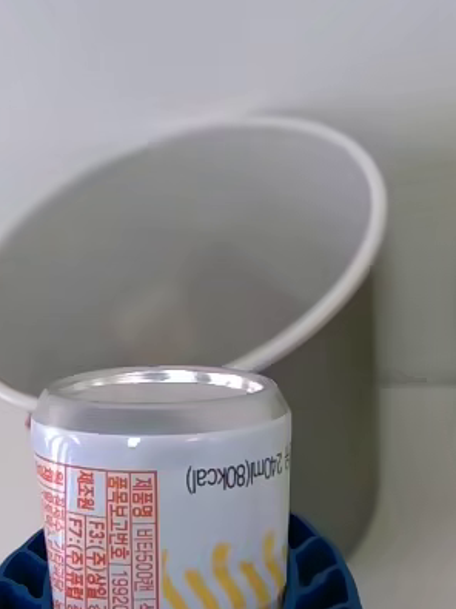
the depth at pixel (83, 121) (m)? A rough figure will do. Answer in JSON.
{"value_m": 0.34}
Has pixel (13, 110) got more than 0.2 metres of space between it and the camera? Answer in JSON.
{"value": true}
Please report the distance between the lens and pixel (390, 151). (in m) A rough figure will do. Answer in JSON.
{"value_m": 0.33}
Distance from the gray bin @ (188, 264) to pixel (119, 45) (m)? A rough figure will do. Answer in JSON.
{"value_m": 0.13}
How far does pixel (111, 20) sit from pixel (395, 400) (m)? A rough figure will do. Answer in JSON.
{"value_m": 0.31}
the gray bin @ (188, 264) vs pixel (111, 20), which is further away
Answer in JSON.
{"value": "gray bin @ (188, 264)"}
